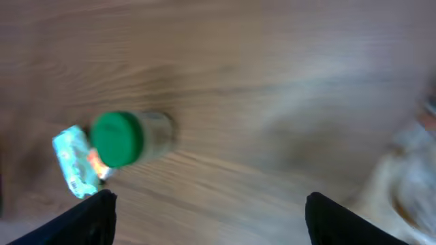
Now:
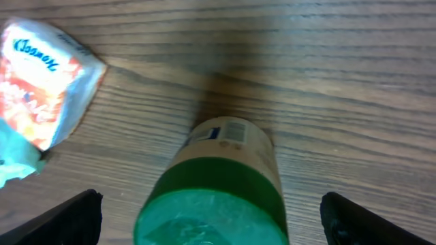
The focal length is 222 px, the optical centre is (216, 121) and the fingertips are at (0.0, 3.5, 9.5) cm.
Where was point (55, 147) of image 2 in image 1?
[108, 179]
